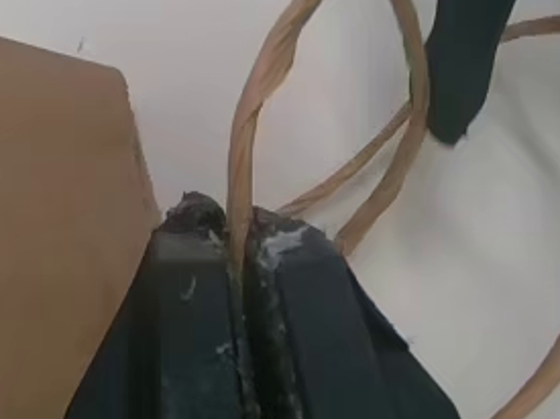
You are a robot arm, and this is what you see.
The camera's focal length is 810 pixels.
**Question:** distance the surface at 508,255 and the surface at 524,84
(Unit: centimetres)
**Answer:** 4.5 cm

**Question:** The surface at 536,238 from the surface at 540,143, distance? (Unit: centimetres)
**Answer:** 2.4 cm

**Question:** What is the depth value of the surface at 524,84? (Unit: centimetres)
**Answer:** 19.3 cm

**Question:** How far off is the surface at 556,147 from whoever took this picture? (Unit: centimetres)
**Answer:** 18.4 cm

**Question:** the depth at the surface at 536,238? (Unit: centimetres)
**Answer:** 17.3 cm

